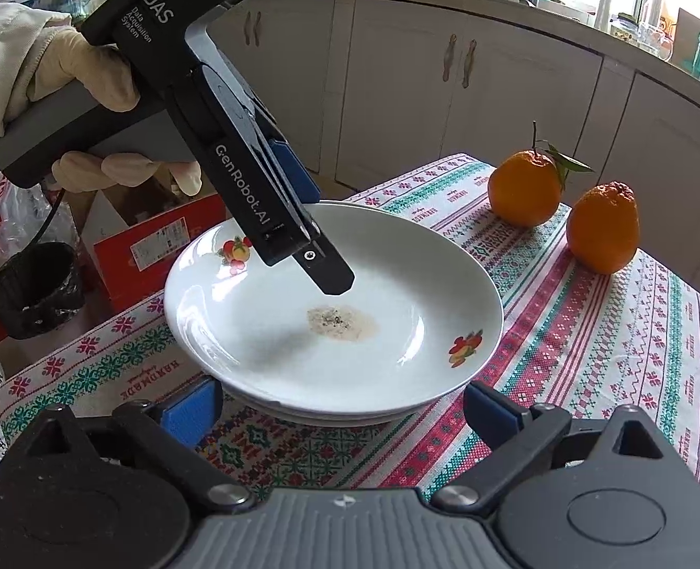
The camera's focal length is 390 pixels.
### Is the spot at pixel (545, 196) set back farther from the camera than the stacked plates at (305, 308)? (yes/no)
yes

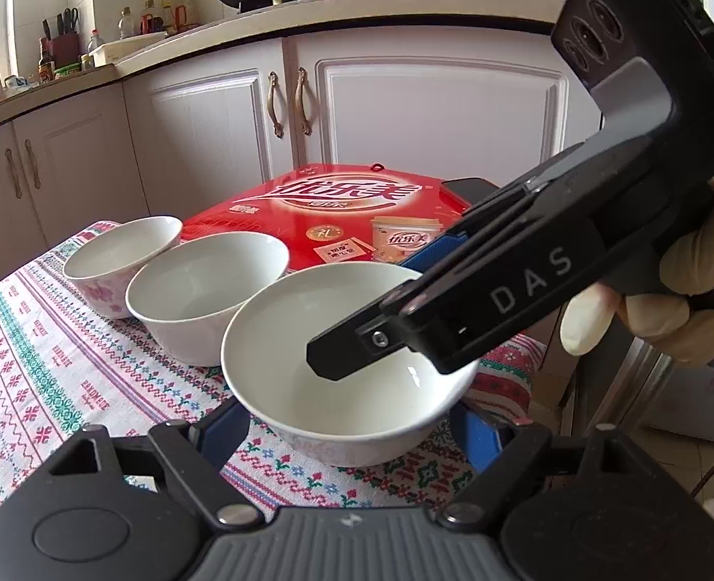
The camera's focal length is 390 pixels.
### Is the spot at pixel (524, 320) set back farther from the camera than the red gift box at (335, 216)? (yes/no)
no

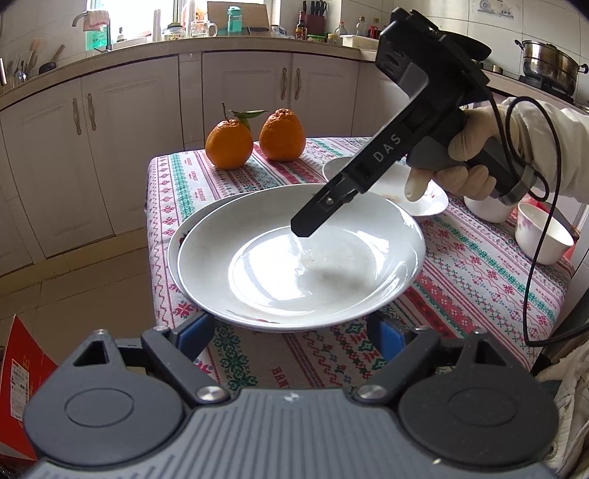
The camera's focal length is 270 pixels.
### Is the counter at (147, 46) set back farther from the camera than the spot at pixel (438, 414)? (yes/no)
yes

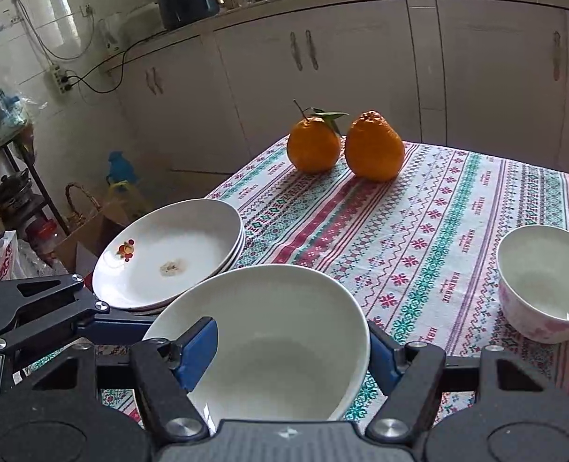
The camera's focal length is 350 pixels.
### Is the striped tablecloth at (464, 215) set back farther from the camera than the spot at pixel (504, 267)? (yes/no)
yes

